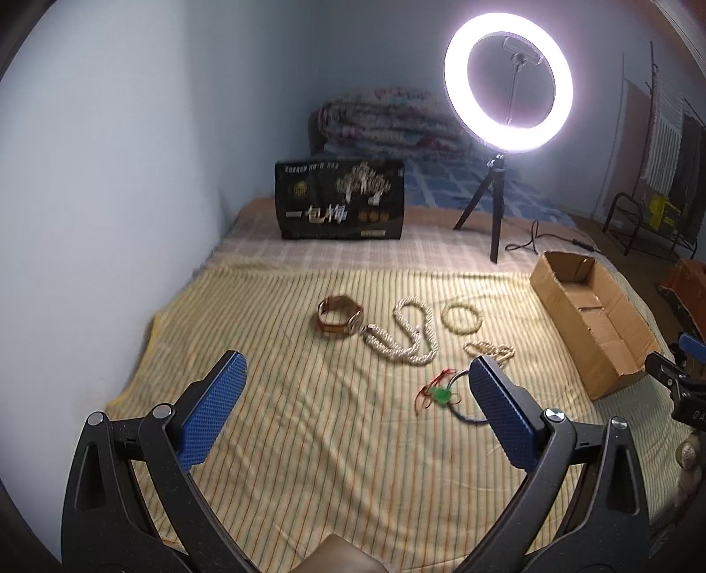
Prompt: How far back from the lens is the spot at pixel (403,360), in millimeters?
Response: 304

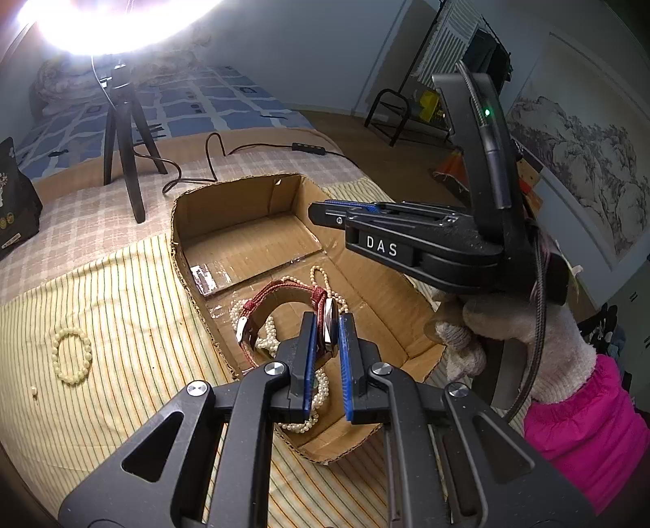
Prompt: How far back from the lens is the spot at pixel (522,165), in millimeters?
Response: 1270

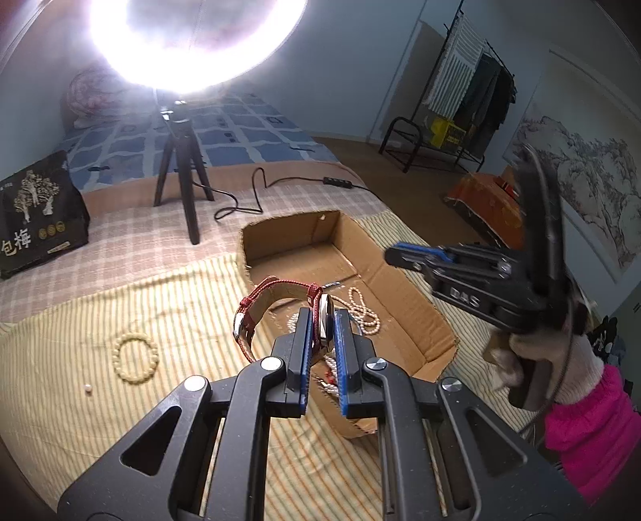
Prompt: How far back from the lens is the spot at pixel (209,164), in millimeters?
Response: 513

